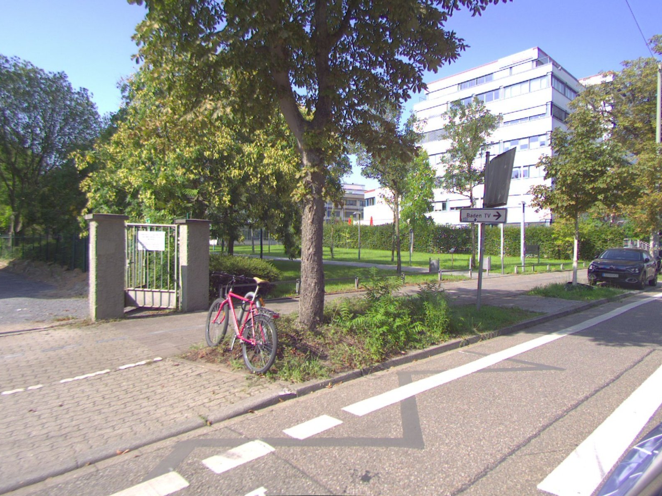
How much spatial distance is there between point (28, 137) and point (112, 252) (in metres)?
24.8

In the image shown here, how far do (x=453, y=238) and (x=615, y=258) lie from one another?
98.5 ft

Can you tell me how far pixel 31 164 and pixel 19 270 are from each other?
1094 cm

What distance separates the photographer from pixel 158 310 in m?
8.71

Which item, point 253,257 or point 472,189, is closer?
point 253,257

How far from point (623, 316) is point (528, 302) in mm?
2095

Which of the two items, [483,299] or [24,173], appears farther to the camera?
[24,173]

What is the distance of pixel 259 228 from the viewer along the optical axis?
1335cm

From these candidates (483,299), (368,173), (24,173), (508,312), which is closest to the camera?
(508,312)

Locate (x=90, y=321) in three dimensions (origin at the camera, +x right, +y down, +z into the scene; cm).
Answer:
(-437, 128, 731)

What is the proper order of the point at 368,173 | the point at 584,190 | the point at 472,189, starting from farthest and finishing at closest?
the point at 472,189 > the point at 368,173 > the point at 584,190

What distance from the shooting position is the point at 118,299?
8680mm

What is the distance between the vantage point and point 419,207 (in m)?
41.2

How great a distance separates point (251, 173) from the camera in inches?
454

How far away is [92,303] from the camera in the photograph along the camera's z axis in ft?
24.4

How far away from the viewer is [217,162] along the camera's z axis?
11.3 meters

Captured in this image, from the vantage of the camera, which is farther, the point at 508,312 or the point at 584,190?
the point at 584,190

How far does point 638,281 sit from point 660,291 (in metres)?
1.52

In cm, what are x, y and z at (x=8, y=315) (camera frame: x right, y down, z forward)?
(-651, 132, 807)

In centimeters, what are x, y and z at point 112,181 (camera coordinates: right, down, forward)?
(-640, -187, 1179)

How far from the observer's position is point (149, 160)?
1052 centimetres

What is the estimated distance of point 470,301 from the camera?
10671 mm

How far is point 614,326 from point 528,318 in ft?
4.75
